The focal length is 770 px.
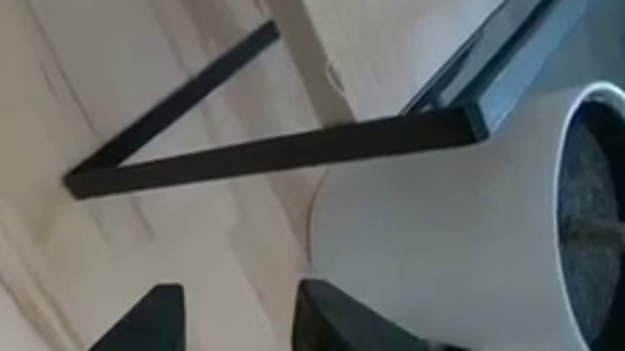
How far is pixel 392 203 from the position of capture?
38.0cm

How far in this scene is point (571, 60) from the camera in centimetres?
263.9

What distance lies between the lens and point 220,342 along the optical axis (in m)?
0.361

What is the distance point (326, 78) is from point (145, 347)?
0.135 meters

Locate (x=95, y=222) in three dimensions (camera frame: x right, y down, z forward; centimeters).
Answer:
(-9.1, 2.0, 31.1)

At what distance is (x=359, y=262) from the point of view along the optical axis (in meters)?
0.388

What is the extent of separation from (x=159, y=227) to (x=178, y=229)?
0.011 meters

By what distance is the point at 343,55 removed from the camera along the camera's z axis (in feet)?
0.679

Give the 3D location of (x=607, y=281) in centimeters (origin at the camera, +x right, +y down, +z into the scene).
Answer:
(13.7, 5.1, 39.6)

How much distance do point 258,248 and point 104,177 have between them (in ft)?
0.391

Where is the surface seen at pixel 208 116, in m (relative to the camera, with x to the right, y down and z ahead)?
(-0.051, -0.028, 0.367)

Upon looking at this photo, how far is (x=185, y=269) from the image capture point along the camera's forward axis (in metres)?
0.347

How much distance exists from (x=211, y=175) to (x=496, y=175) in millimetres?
142

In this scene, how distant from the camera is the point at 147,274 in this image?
0.330 metres

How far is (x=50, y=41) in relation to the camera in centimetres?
30.1

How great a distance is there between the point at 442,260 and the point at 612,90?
4.12 inches

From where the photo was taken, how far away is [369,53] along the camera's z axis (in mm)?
215
